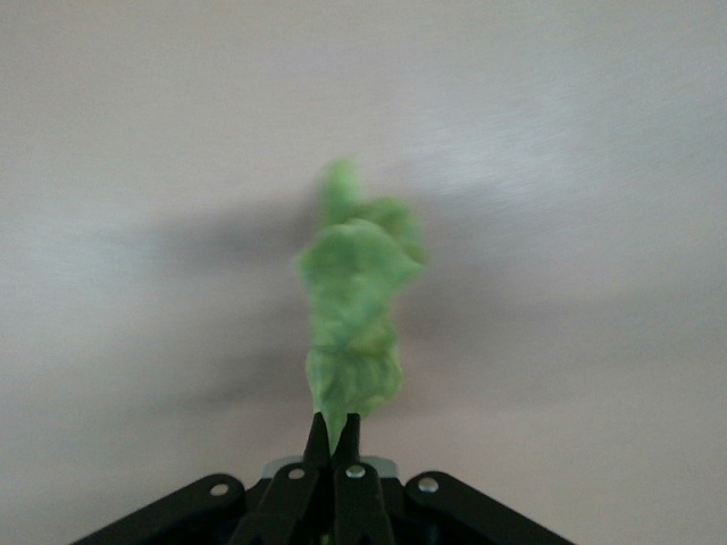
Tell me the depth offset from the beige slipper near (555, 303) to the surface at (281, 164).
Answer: This image doesn't seem to have a beige slipper in it.
How far apart, point to point, are the surface at (434, 200) and the leaf near (354, 312)?
Answer: about 0.092m
